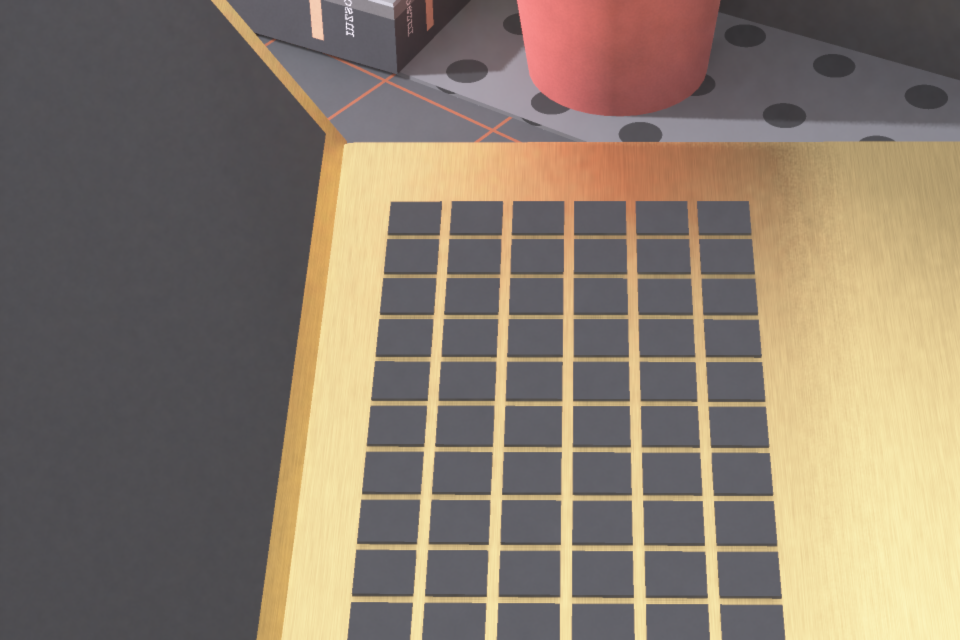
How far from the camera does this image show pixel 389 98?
2.755 feet

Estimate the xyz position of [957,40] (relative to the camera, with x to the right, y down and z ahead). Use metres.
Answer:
(0.159, -0.093, 0.828)

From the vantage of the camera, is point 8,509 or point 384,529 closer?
point 8,509

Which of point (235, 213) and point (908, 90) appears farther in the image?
point (908, 90)

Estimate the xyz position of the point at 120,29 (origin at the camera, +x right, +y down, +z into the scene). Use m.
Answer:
(-0.101, -0.082, 0.698)

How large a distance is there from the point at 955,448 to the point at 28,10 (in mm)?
277

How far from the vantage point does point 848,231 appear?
0.755 metres

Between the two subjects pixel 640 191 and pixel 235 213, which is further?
pixel 640 191

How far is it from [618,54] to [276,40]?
13.3 centimetres

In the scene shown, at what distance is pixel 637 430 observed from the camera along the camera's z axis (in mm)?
689

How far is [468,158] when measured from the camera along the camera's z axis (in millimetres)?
789

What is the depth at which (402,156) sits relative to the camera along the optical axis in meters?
0.791

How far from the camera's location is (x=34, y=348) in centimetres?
59.1

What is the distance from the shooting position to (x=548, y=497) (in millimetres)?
670

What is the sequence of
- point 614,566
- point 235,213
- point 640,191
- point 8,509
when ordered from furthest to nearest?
1. point 640,191
2. point 235,213
3. point 614,566
4. point 8,509

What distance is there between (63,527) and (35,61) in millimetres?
142

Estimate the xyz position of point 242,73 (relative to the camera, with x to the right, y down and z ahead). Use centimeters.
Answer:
(-7.2, -7.5, 75.3)

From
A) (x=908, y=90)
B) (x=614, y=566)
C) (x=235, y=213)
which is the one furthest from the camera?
(x=908, y=90)

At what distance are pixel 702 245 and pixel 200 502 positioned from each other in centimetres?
19.8

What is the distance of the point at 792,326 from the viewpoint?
72.2cm

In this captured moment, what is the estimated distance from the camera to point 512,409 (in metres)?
0.696

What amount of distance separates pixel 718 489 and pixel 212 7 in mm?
220

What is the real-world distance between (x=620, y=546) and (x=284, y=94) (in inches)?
7.92
